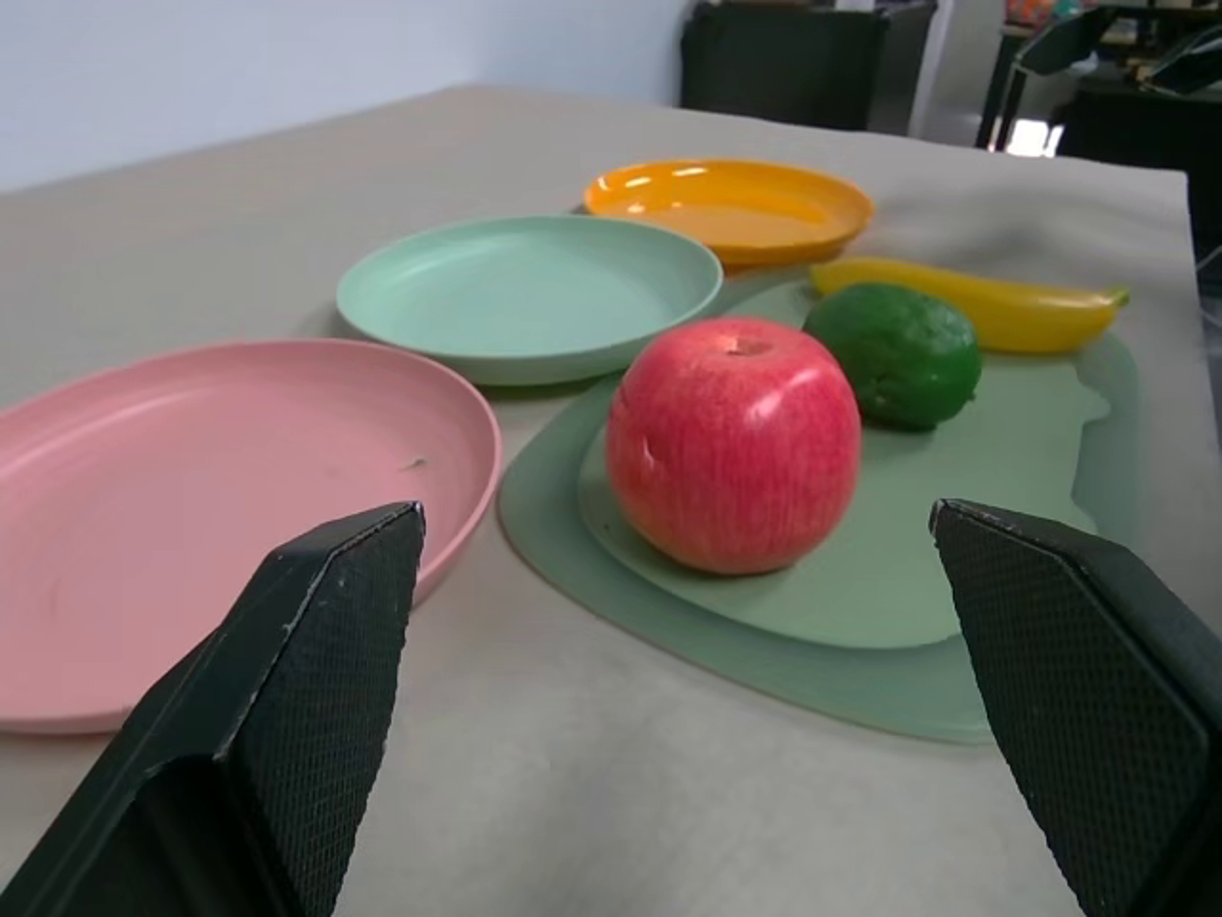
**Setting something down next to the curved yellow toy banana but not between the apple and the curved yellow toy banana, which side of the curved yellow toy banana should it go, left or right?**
Right

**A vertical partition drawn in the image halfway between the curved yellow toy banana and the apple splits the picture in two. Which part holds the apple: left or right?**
Left

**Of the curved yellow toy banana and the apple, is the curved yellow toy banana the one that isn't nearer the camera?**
Yes

